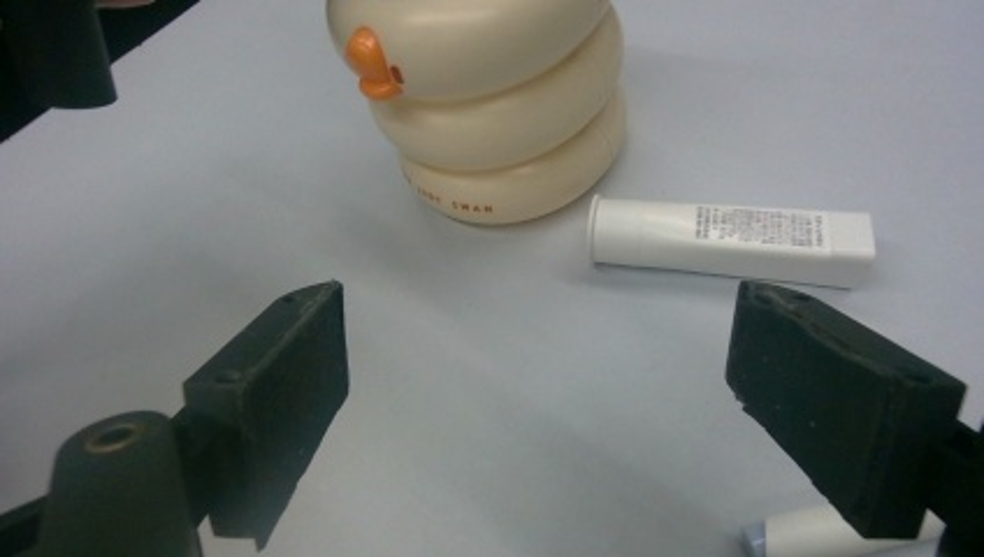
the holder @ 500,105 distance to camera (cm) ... 16
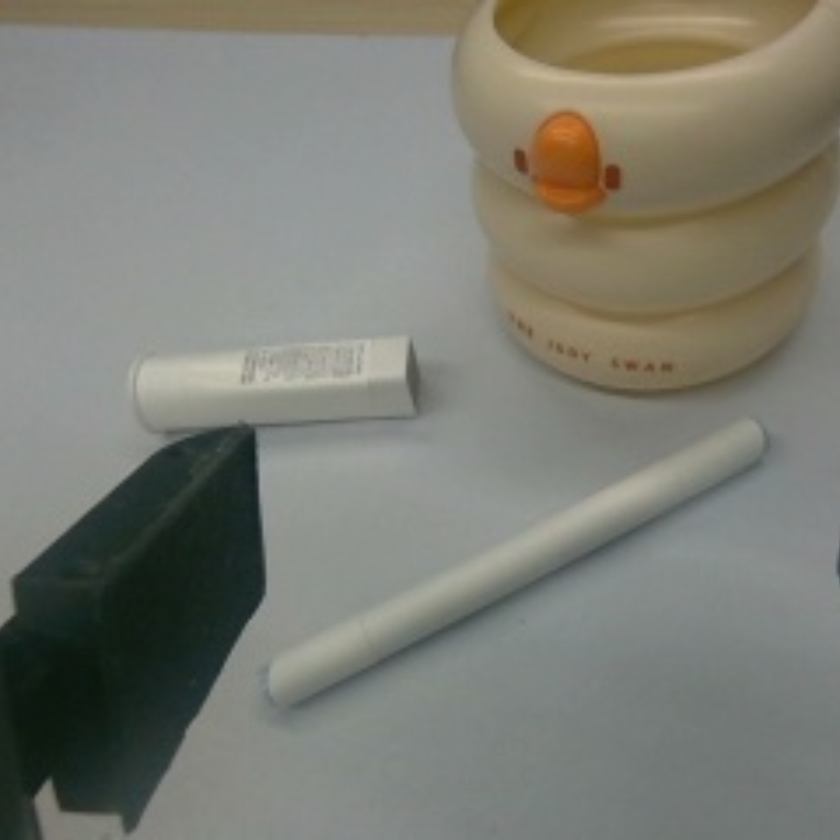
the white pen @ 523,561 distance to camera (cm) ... 19
